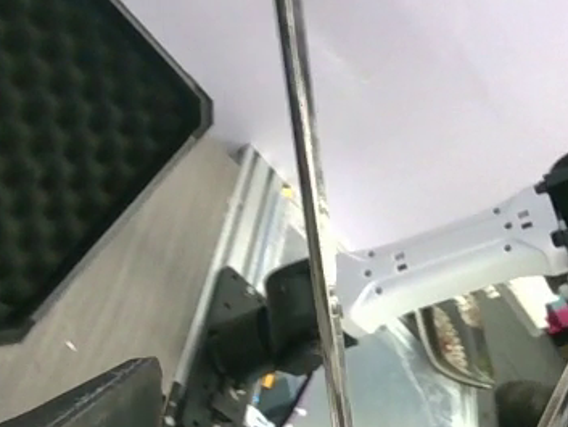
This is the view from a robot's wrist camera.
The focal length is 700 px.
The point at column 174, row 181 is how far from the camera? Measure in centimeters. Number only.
74
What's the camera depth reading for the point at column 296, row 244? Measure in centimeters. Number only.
88
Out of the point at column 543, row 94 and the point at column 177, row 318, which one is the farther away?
point at column 543, row 94
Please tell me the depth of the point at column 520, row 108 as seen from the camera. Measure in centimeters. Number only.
81
